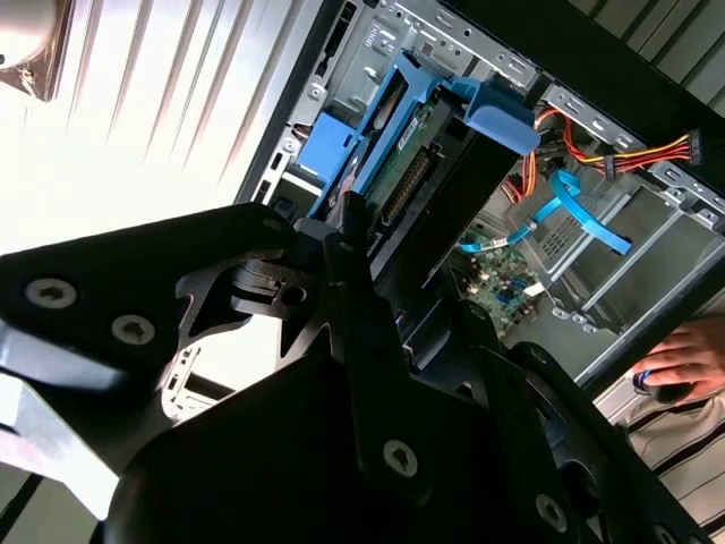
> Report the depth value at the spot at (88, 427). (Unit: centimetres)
6.3 cm
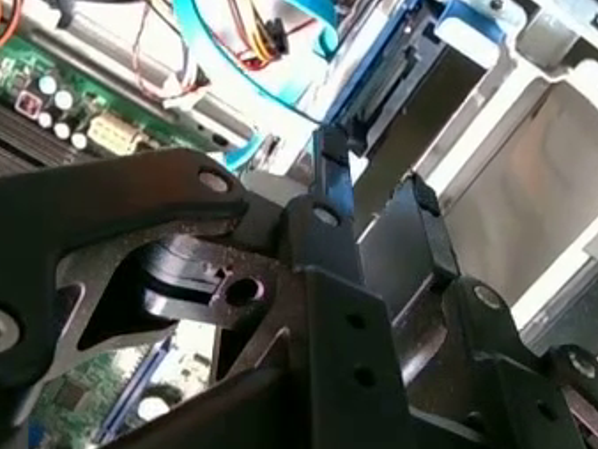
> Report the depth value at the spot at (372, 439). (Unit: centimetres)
7.4 cm
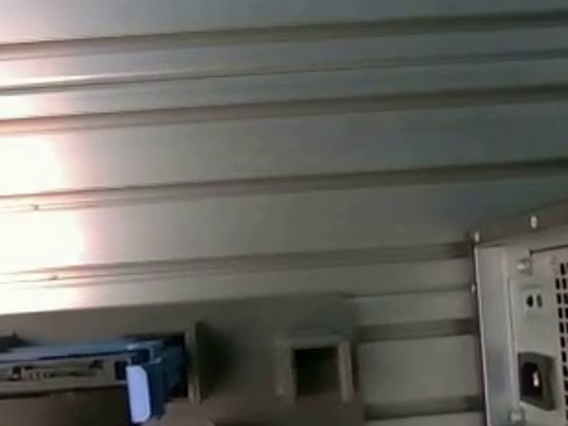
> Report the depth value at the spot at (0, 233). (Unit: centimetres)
37.0 cm
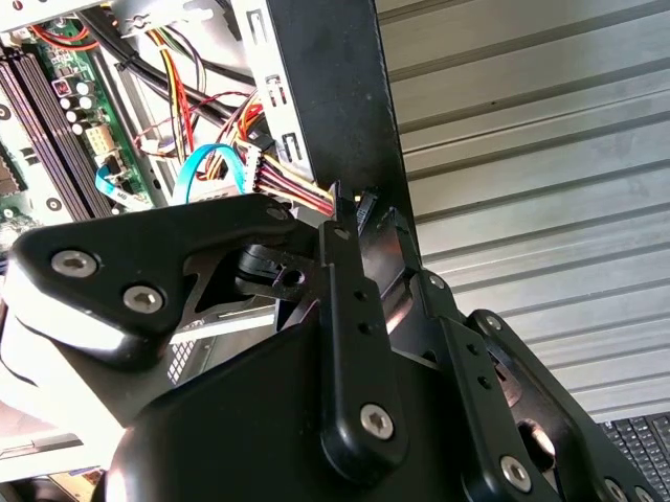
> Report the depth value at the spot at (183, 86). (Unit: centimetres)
26.4 cm
